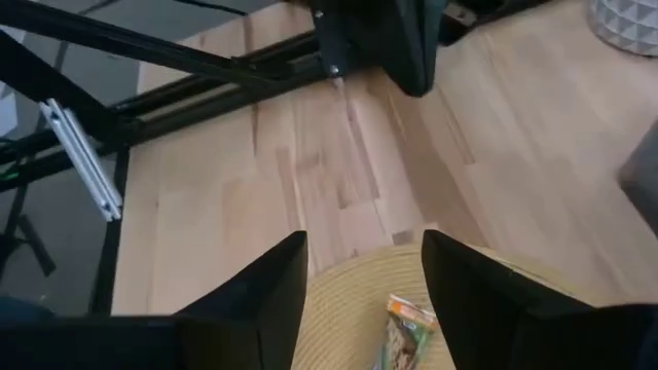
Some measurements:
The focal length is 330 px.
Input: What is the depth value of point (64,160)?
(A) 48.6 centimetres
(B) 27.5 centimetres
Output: A
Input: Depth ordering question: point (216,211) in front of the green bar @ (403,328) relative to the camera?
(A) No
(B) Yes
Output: A
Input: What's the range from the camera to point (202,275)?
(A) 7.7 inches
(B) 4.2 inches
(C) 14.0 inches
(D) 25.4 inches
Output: C
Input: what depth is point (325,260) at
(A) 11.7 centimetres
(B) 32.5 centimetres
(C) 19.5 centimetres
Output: B
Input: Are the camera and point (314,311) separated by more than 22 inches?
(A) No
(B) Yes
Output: A
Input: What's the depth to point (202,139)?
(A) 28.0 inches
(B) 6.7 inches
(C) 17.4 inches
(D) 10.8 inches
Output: C
